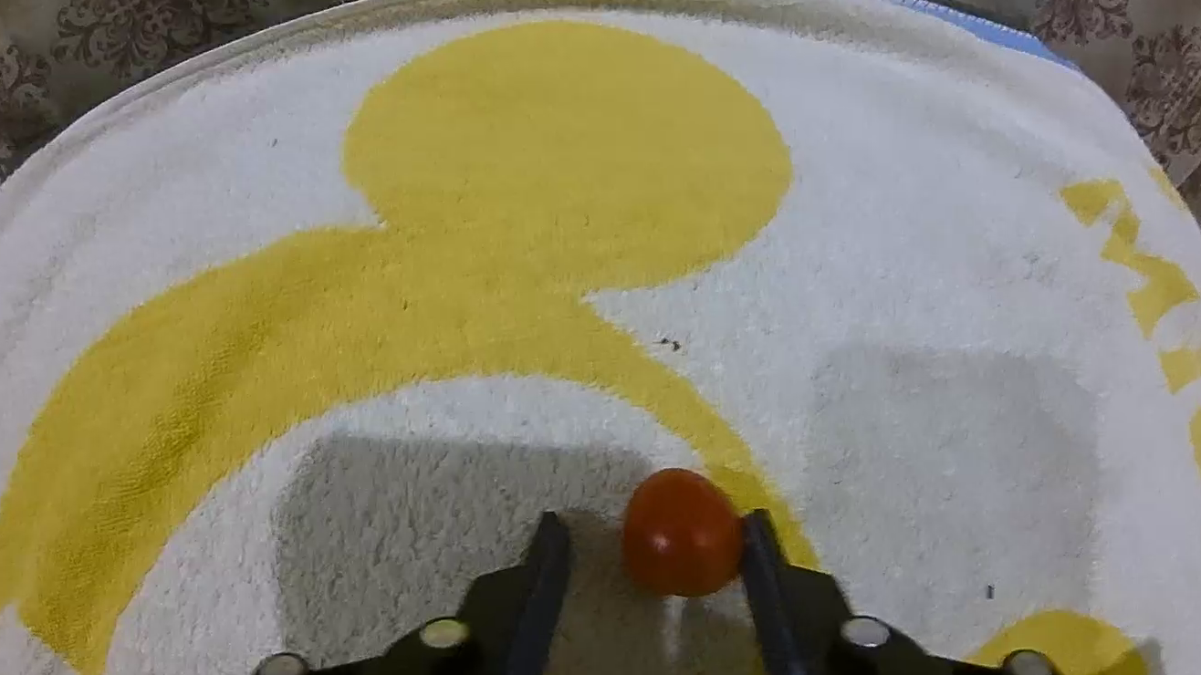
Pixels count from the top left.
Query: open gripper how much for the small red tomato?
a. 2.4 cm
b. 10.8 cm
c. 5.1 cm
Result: a
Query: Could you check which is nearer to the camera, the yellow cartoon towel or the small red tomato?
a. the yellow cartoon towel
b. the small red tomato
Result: b
